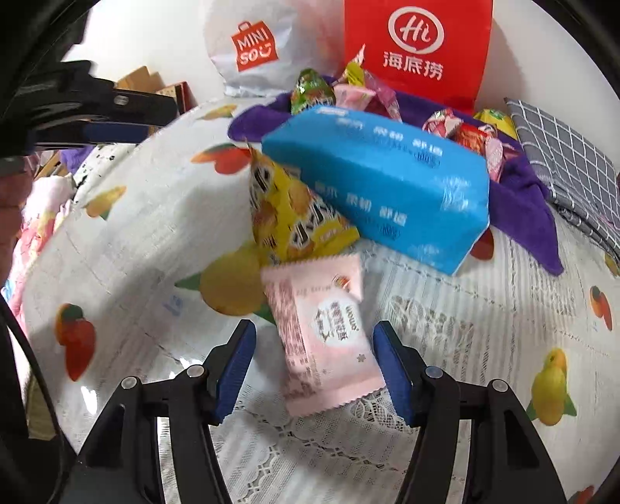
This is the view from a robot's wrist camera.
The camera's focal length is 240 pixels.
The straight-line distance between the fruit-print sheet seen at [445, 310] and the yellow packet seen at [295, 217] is 0.109 meters.
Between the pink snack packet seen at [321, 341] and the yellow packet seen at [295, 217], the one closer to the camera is the pink snack packet.
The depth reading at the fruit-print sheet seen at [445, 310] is 0.134 meters.
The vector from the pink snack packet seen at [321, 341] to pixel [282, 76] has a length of 0.426 meters.
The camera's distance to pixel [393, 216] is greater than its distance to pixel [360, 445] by 0.047 meters.
